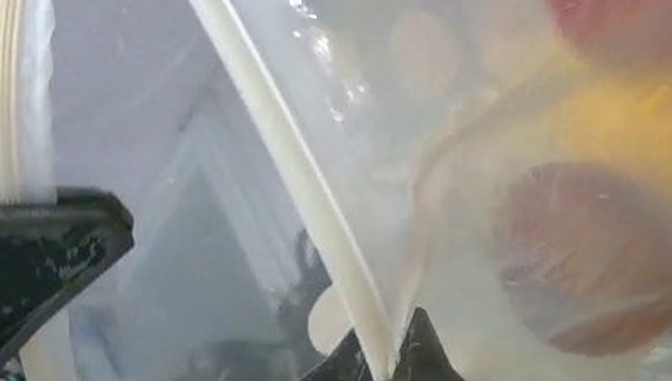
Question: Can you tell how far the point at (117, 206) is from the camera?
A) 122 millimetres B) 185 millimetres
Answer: B

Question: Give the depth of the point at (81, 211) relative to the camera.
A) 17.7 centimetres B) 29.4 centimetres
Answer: A

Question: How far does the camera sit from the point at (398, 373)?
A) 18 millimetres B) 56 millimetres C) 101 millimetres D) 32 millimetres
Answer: C

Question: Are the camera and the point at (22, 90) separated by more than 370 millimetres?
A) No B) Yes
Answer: A

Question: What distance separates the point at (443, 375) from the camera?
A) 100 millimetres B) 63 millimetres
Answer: A

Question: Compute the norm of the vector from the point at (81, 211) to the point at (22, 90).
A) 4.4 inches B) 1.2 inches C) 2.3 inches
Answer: B

